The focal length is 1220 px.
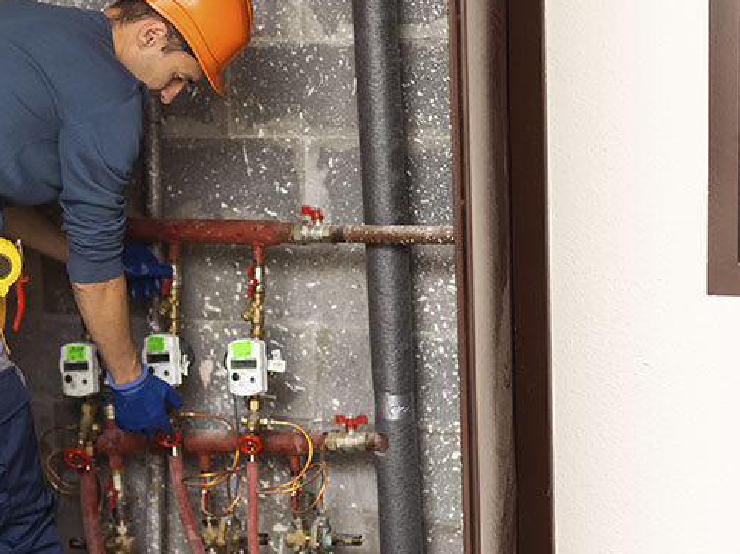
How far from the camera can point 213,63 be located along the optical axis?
6.71ft

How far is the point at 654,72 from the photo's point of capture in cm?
201

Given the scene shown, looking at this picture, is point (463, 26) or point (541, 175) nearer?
point (463, 26)

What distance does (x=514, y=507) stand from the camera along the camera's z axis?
6.97 feet

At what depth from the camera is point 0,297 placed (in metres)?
2.08

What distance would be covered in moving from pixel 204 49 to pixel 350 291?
21.4 inches

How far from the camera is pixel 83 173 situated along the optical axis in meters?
1.95

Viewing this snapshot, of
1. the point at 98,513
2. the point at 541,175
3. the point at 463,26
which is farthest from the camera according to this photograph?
the point at 98,513

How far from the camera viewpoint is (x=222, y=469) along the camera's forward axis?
2417 mm

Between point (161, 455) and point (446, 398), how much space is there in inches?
22.9

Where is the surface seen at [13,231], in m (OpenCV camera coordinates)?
(-0.67, -0.09, 2.26)

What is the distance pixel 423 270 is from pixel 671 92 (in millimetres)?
536

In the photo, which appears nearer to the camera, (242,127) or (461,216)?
(461,216)

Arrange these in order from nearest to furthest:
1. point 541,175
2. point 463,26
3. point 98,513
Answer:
point 463,26, point 541,175, point 98,513

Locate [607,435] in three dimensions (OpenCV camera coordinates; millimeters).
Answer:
(409, 274, 2133)

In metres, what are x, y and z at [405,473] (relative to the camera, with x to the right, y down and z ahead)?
(0.06, 0.36, 2.23)

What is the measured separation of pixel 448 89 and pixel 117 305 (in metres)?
0.69

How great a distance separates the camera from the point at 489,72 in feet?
6.06

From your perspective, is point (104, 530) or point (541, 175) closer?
point (541, 175)

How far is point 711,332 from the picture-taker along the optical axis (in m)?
2.04

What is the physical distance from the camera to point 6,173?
1961mm

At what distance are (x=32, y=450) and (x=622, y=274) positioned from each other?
3.48ft

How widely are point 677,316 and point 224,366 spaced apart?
2.83 feet
